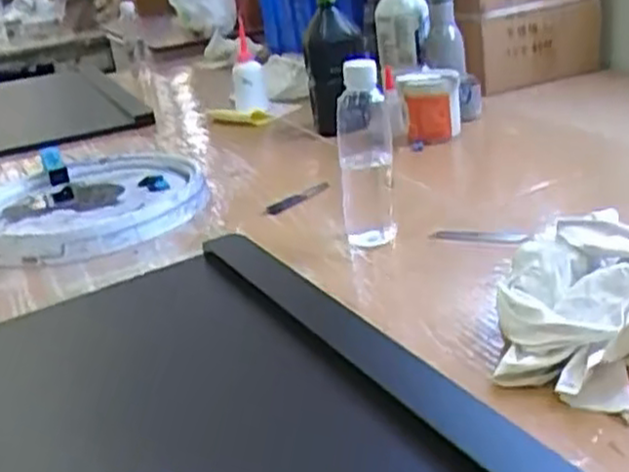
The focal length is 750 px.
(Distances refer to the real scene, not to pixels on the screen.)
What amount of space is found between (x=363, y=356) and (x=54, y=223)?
549 mm

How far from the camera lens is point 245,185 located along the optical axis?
3.924ft

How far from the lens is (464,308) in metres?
0.656

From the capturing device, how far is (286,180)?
132.4 cm

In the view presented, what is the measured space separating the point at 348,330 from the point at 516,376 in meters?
0.133

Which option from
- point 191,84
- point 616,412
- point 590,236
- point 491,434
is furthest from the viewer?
point 191,84

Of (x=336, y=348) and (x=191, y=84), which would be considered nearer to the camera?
(x=336, y=348)

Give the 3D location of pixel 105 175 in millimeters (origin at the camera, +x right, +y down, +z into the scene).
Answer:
(-304, -89, 1112)

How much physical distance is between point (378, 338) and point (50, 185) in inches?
27.47

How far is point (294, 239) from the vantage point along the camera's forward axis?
866 mm

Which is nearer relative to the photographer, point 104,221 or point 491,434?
point 491,434

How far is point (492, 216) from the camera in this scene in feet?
2.984

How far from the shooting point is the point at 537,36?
1215mm

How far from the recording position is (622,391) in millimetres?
496

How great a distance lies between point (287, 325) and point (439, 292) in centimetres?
14.9

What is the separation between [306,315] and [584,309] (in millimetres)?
225

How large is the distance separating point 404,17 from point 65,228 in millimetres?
630

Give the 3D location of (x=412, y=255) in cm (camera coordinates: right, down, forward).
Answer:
(10.1, 2.0, 76.9)

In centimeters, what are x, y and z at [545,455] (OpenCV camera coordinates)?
(13.2, 12.5, 42.1)

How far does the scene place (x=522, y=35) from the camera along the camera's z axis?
123.1cm

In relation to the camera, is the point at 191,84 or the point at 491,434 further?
the point at 191,84

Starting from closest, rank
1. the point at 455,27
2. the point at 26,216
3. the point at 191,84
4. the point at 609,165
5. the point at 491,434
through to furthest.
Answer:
1. the point at 491,434
2. the point at 609,165
3. the point at 26,216
4. the point at 455,27
5. the point at 191,84

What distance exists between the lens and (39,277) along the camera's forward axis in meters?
0.854
